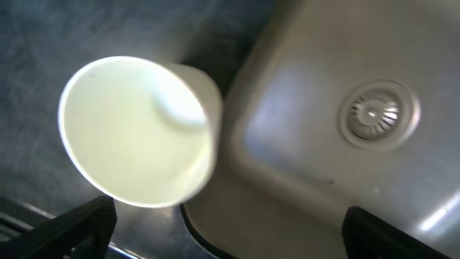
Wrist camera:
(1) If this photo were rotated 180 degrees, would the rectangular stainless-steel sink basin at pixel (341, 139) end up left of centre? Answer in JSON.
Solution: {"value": "yes"}
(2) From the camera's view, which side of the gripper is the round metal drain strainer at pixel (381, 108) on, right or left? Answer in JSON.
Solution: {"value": "right"}
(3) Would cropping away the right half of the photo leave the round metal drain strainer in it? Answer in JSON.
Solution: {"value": "no"}
